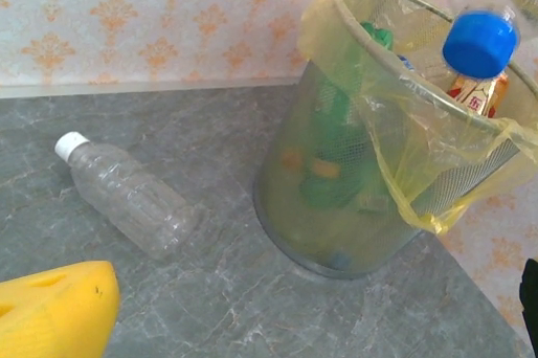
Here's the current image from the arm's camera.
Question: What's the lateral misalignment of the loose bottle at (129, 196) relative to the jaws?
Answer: Best guess: 18.1 cm to the left.

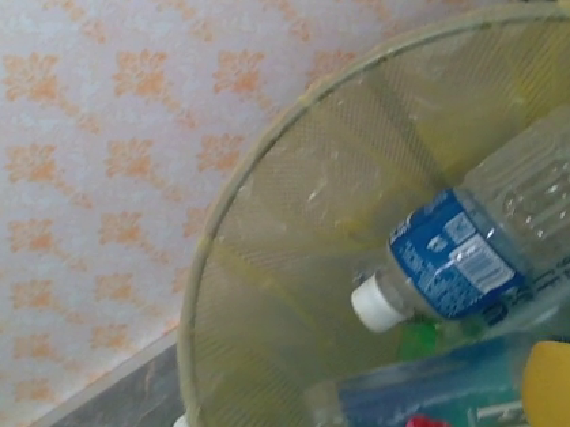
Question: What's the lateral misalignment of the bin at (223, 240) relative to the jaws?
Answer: Best guess: 1.9 cm to the left.

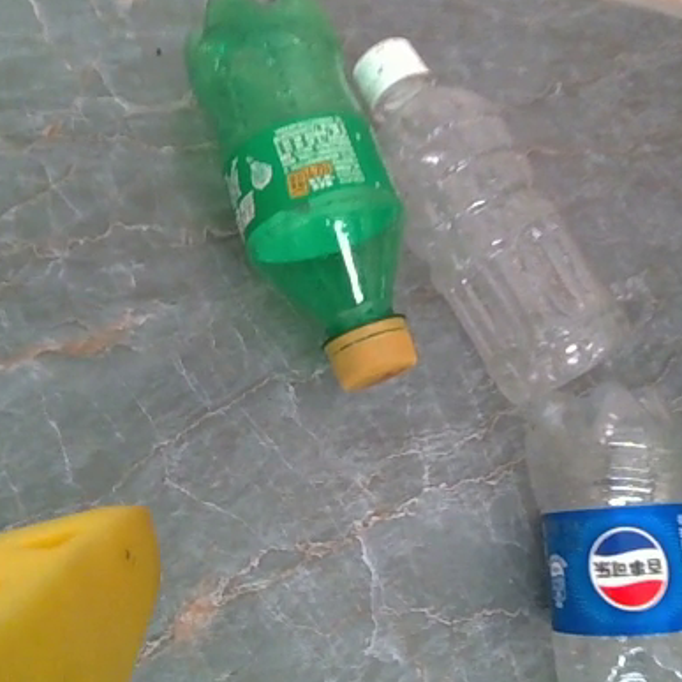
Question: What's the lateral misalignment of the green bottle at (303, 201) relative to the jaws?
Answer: Best guess: 4.9 cm to the left.

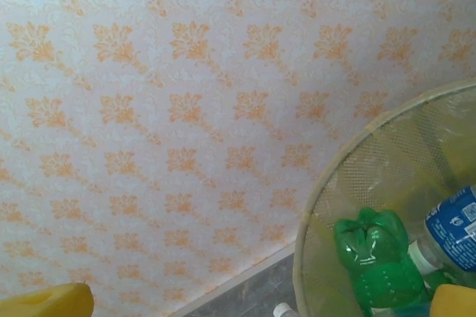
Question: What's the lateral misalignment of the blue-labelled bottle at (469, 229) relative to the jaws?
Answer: Best guess: 16.5 cm to the right.

